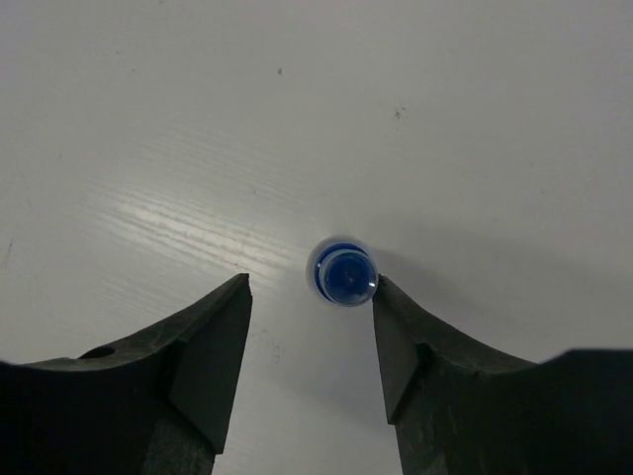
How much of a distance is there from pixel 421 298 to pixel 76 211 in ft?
0.744

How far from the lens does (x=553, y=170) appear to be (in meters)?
0.251

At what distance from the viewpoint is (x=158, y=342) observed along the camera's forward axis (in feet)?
0.271

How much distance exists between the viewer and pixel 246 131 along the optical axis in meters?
0.251

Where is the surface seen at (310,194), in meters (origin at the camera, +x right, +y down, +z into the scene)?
(-0.010, -0.026, 0.248)

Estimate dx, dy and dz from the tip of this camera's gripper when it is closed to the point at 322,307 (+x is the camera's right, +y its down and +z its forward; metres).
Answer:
(0.004, 0.026, 0.094)

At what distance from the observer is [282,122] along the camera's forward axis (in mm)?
251

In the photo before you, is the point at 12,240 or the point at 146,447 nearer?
the point at 146,447

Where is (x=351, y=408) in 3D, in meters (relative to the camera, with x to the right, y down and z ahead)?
(0.016, 0.107, 0.239)

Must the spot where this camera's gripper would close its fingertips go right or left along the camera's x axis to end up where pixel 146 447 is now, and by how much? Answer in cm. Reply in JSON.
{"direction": "left", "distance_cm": 2.6}

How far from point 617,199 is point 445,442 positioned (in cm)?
25.7

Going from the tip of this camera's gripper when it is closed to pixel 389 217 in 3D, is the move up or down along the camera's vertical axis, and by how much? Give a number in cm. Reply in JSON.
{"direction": "up", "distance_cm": 3.0}

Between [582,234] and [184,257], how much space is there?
0.837 feet

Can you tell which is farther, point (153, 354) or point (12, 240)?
point (12, 240)

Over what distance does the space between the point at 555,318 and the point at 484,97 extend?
5.88 inches

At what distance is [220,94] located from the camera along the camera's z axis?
0.252 metres

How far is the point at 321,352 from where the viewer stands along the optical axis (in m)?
0.242

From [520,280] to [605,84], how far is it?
143 mm

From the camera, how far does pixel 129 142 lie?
24.9cm

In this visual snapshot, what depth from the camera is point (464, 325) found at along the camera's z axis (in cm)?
24.4

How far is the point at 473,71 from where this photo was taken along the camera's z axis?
0.255 metres

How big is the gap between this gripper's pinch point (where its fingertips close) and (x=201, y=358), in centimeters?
6.3

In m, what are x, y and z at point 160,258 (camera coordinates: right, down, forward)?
(-0.104, 0.015, 0.244)

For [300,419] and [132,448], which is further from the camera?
[300,419]

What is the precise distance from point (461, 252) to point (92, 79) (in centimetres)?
26.5
